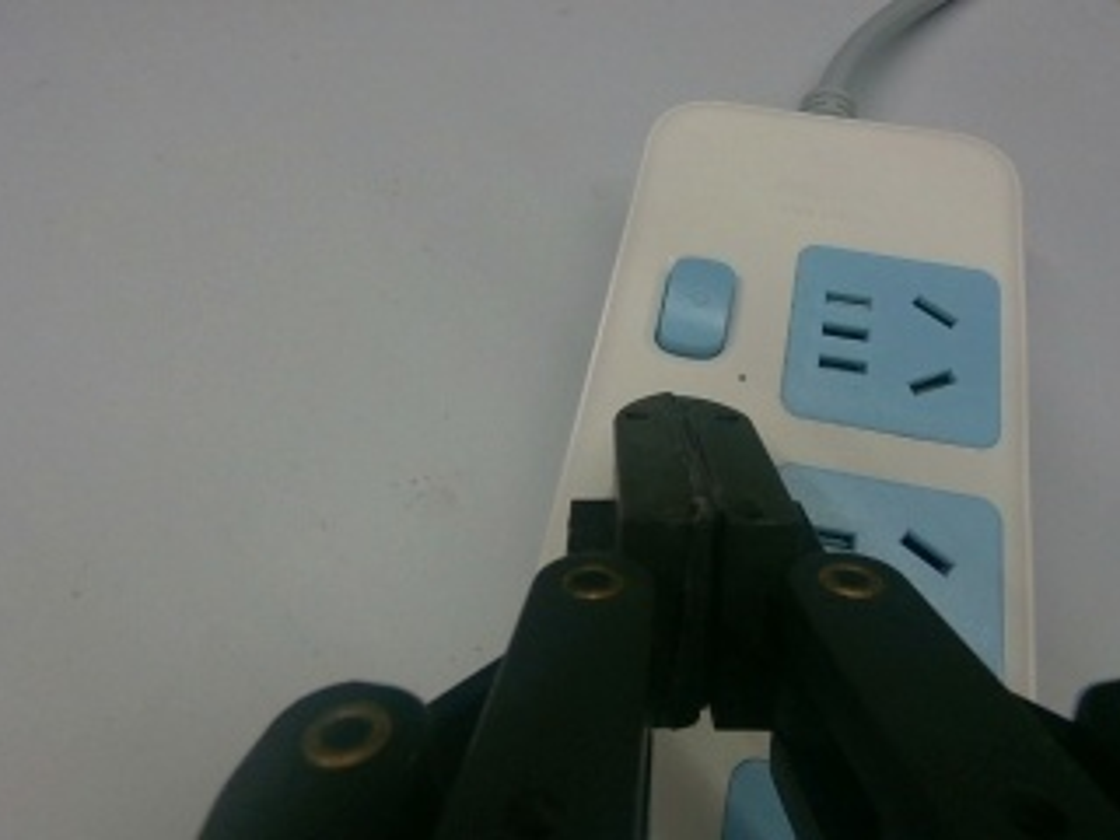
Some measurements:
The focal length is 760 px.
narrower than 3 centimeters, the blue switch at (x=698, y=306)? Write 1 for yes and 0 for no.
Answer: 1
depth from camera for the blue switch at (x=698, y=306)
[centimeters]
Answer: It's roughly 12.6 centimeters from the lens.
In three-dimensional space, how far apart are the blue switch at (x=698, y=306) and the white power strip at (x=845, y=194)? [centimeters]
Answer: Roughly 3.7 centimeters in a straight line.
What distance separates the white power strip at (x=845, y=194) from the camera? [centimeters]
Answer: It's about 13.8 centimeters away.
